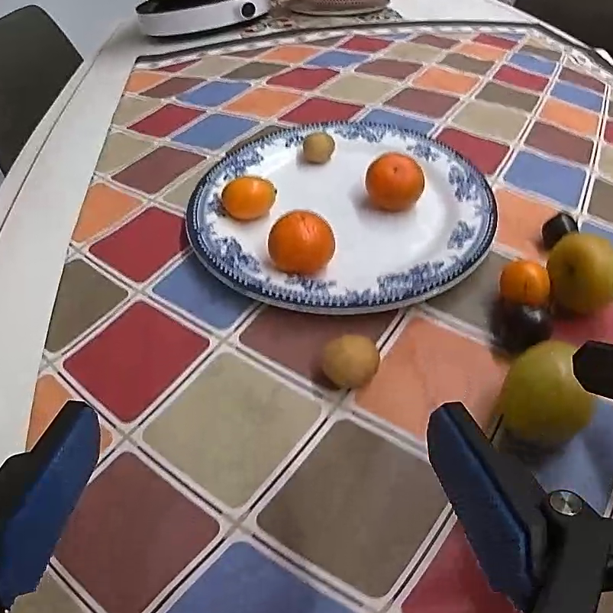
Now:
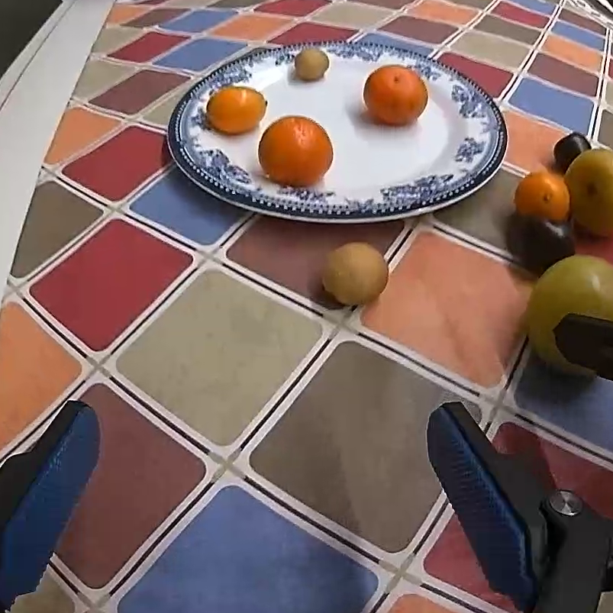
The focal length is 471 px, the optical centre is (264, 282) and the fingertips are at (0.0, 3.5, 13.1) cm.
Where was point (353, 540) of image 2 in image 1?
[342, 586]
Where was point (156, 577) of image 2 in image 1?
out of view
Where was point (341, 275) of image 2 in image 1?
[338, 362]
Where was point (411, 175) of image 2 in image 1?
[406, 262]
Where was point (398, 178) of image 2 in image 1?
[394, 266]
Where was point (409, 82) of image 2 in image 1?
[407, 171]
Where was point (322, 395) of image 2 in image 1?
[319, 467]
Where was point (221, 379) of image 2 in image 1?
[232, 451]
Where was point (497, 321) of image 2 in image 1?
[477, 399]
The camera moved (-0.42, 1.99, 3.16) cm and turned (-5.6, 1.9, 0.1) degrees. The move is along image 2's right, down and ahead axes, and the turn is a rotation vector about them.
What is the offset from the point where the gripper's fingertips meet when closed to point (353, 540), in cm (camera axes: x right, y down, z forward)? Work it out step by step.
Match in image 1: (342, 586)
Lens distortion: too large to triangulate
Estimated depth ≈ 14.2 cm
Right of the camera ≈ 3.1 cm
Down from the camera ≈ 8.8 cm
From the fingertips = (right, down, depth) − fingertips = (3.1, 8.8, 14.2) − (0.0, 3.5, 13.1) = (3.1, 5.3, 1.1) cm
If I closed now, would that point be between the fingertips? no
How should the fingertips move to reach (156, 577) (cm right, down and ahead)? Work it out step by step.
Match in image 1: out of view, so can't triangulate
Estimated depth ≈ 13.9 cm
Right of the camera ≈ -3.8 cm
Down from the camera ≈ 10.4 cm
From the fingertips = (right, down, depth) − fingertips = (-3.8, 10.4, 13.9) − (0.0, 3.5, 13.1) = (-3.8, 6.9, 0.8) cm
If I closed now, would that point be between the fingertips? no
